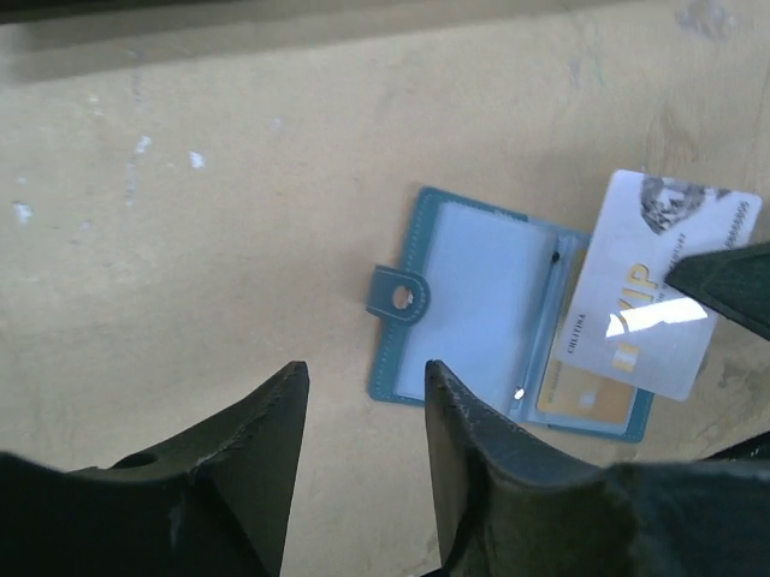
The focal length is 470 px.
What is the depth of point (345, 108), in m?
0.212
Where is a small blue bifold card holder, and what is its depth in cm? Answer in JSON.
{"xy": [477, 293], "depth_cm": 22.4}
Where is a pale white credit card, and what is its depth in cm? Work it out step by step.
Pixel: (634, 331)
Edges: (623, 382), (690, 183)
Size in pixels = sqrt((690 - 623)^2 + (382 - 183)^2) = 210 px
Physical size: about 8.4 cm
Distance = focal length * physical size / size in pixels = 470 * 8.4 / 210 = 18.8 cm
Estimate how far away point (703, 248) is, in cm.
18.1
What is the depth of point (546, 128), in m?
0.234
